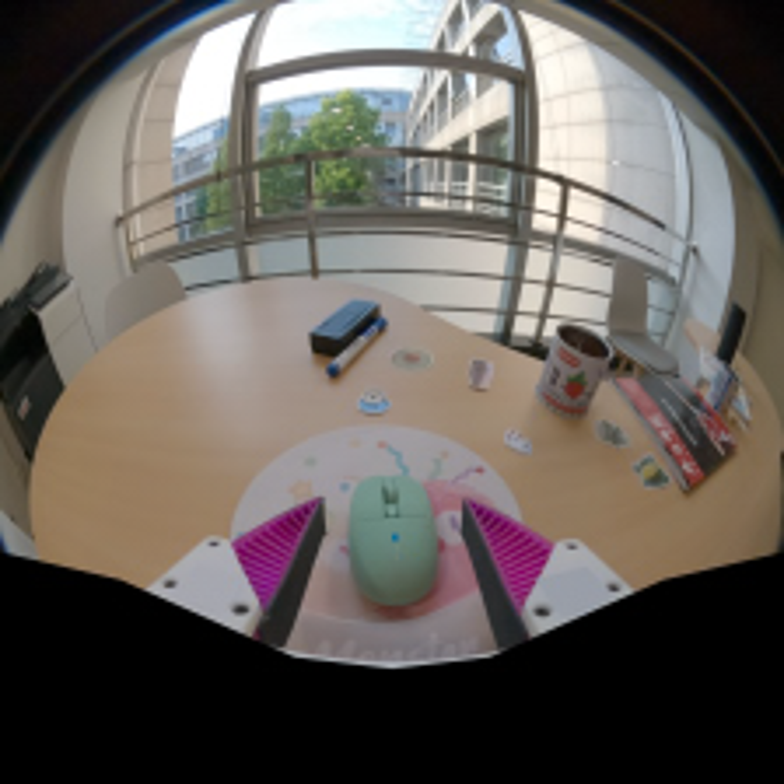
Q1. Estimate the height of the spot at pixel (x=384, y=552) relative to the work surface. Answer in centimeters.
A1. 4.2 cm

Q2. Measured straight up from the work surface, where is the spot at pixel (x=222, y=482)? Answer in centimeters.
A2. 0.0 cm

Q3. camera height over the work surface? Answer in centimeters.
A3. 21.5 cm

